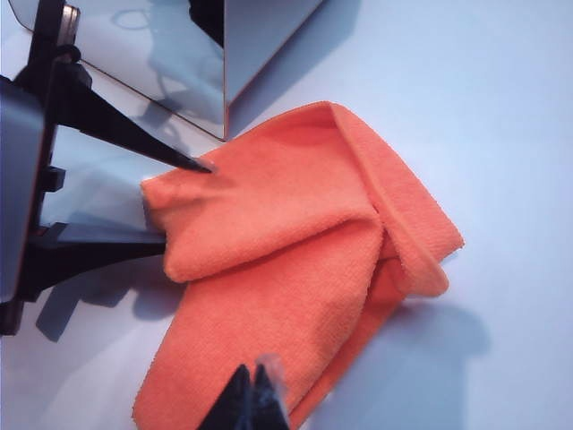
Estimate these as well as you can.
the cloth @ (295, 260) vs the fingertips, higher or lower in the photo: higher
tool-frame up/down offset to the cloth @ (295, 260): 2 in down
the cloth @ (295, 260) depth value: 9 in
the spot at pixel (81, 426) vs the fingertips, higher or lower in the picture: lower
